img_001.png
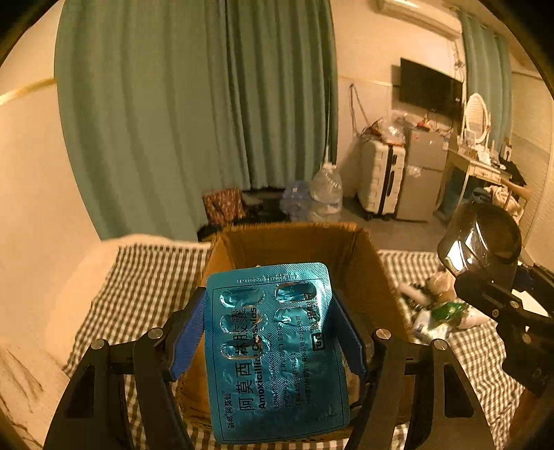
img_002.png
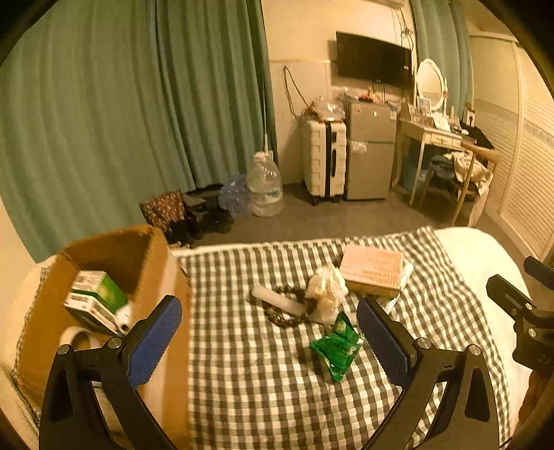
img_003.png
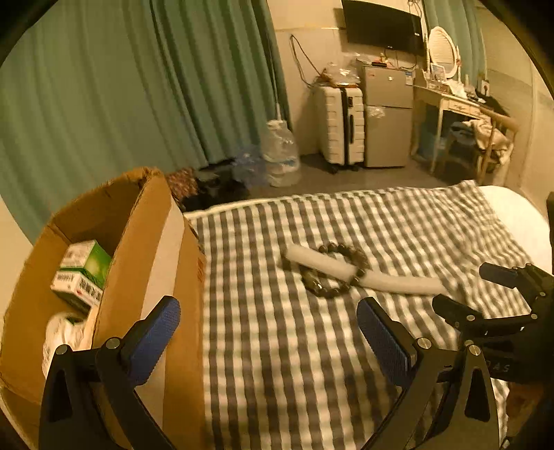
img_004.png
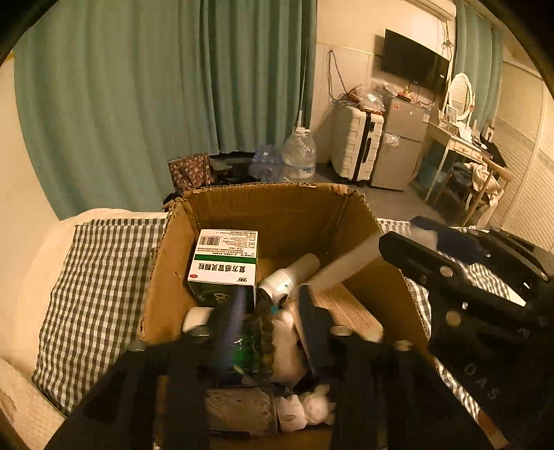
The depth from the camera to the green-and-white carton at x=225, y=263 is 22.9 cm.
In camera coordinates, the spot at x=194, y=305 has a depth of 23.9 cm.
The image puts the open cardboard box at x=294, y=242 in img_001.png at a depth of 31.9 cm.
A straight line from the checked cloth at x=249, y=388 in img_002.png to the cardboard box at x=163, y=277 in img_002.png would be 17.3 cm long.
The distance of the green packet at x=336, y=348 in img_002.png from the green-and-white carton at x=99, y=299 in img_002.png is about 33.7 cm.
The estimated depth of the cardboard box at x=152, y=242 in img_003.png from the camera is 14.4 cm.
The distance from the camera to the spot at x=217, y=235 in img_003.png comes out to 29.1 cm.
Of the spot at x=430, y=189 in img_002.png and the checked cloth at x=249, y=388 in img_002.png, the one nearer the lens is the checked cloth at x=249, y=388 in img_002.png.
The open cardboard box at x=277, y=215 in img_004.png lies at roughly 26.5 cm from the camera.
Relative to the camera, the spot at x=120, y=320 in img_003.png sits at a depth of 8.9 cm.
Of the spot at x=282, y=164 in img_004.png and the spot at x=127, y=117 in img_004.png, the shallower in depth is the spot at x=127, y=117 in img_004.png.
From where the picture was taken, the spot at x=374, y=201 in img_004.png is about 147.6 cm away.
